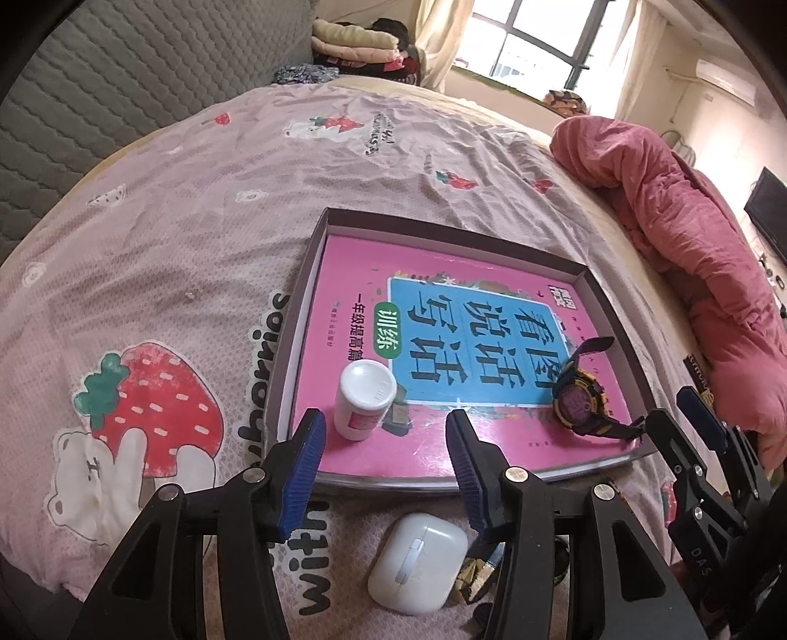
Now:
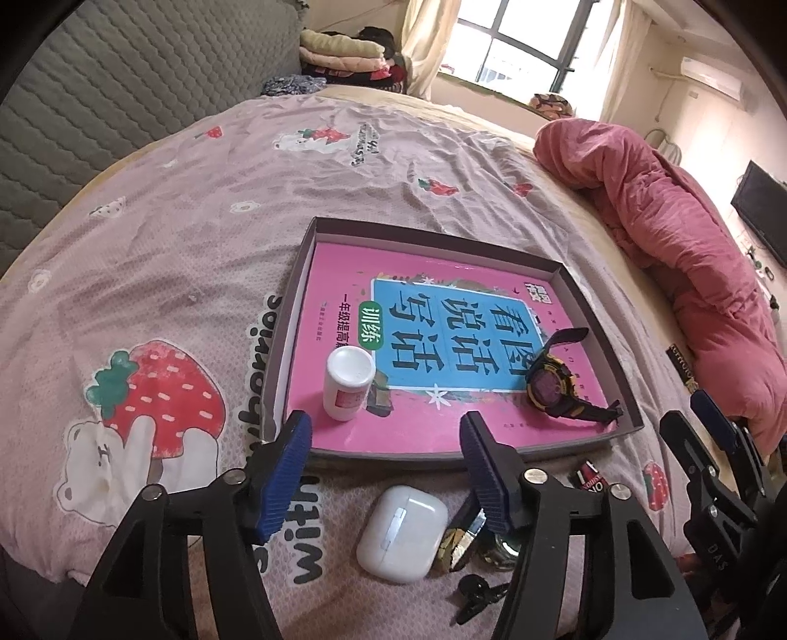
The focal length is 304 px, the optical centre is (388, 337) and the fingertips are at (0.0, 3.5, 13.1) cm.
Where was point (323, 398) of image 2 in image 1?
[335, 414]
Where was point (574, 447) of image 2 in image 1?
[600, 467]
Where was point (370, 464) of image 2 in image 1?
[385, 489]
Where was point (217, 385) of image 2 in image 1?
[215, 396]
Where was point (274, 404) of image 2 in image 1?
[278, 418]
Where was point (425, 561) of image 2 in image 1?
[441, 593]
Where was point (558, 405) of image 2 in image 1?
[585, 423]
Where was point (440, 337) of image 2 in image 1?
[463, 345]
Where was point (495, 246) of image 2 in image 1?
[518, 245]
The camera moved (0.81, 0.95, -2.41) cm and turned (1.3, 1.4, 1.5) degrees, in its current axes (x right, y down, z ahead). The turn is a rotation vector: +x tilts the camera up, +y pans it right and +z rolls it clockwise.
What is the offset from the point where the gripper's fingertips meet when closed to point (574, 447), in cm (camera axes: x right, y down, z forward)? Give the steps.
In image 1: (600, 467)
Lens distortion: too large to triangulate
Depth by eye ≈ 18.1 cm
Right of the camera ≈ 13.6 cm
Down from the camera ≈ 8.0 cm
Offset = (right, down, depth) − fingertips = (13.6, 8.0, 18.1) − (0.0, 3.5, 13.1) = (13.6, 4.5, 5.0) cm
Between the fingers? no
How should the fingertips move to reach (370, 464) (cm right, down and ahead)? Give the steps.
In image 1: (385, 489)
Lens distortion: too large to triangulate
Depth by eye ≈ 15.9 cm
Right of the camera ≈ -1.0 cm
Down from the camera ≈ 7.1 cm
Offset = (right, down, depth) − fingertips = (-1.0, 7.1, 15.9) − (0.0, 3.5, 13.1) = (-1.0, 3.6, 2.8) cm
Between the fingers? no
